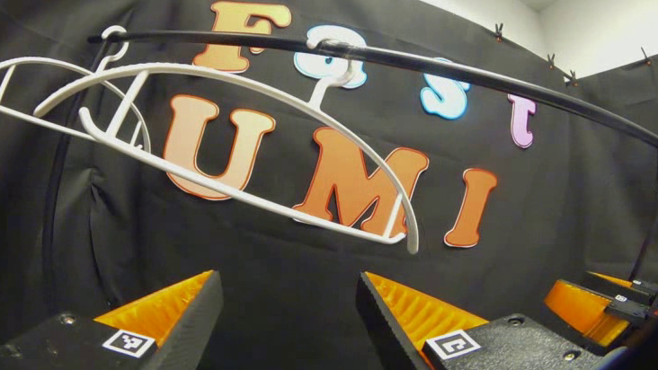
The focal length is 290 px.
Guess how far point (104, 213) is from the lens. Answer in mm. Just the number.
712
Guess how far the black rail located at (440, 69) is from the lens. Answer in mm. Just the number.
227
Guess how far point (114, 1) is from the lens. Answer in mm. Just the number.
527
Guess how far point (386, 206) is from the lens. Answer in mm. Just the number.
791
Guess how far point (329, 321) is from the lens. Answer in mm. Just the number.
834
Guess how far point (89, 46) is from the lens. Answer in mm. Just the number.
515
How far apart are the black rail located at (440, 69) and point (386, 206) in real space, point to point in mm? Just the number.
596
